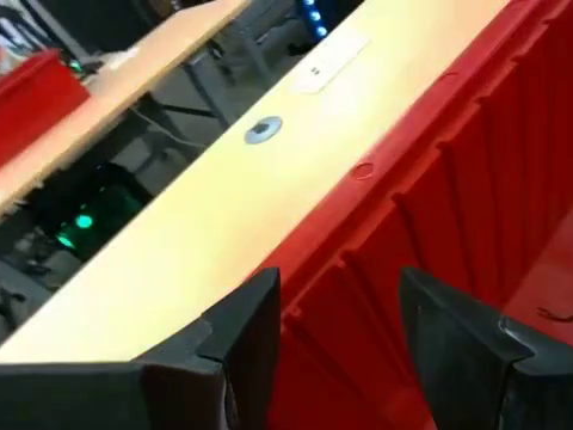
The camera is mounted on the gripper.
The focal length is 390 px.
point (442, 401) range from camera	0.077 m
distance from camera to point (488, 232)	0.204 m
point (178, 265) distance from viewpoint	0.554 m
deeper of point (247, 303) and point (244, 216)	point (244, 216)
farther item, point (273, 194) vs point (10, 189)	point (10, 189)
